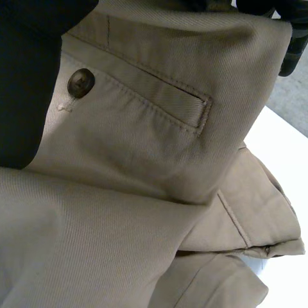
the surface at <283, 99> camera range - 0.575 m
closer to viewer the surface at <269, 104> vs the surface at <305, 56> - the surface at <305, 56>
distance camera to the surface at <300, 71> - 0.536 m
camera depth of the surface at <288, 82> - 0.557 m
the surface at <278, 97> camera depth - 0.580 m
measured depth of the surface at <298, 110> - 0.565 m
